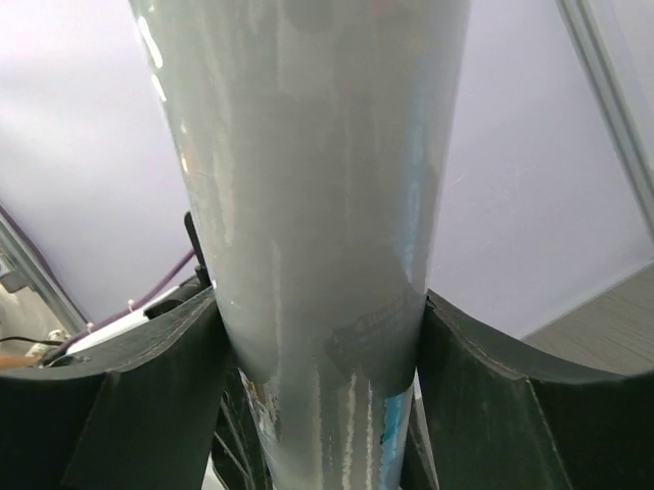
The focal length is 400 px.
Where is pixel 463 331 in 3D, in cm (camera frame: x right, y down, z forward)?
(3.3, 2.1, 9.8)

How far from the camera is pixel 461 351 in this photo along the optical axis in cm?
9.3

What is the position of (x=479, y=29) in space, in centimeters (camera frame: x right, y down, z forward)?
(25.7, -36.8, 67.5)

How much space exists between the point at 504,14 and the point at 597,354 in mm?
569

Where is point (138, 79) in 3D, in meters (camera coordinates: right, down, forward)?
(-0.315, -0.275, 0.658)

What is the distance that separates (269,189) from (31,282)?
79.6 cm

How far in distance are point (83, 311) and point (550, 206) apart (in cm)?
88.7

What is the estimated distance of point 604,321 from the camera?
2.092 ft

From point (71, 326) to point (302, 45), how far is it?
813mm

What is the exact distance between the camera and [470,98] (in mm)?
697

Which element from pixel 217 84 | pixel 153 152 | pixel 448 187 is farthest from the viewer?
pixel 448 187

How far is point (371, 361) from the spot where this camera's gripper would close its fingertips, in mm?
47

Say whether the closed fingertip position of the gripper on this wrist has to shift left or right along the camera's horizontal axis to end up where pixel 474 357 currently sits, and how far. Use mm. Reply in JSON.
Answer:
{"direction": "right", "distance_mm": 34}

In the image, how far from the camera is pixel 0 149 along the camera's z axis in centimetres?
66.5

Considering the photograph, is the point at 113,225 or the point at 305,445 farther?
the point at 113,225

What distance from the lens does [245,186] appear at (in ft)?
0.27

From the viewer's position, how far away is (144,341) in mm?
89

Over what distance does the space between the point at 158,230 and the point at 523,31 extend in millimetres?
722

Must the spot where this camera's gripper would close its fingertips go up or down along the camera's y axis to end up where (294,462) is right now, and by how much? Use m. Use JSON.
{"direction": "down", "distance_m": 0.055}

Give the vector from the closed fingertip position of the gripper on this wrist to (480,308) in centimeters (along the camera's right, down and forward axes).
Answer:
(29.8, 10.7, 62.5)

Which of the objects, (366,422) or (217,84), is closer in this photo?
(217,84)

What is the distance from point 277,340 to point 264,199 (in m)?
0.04

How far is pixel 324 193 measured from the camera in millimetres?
80

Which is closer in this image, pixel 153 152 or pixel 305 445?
pixel 305 445

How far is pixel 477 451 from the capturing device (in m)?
0.08

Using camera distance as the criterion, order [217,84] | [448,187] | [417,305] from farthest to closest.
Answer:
[448,187] → [417,305] → [217,84]

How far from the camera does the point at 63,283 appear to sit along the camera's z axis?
2.348 feet
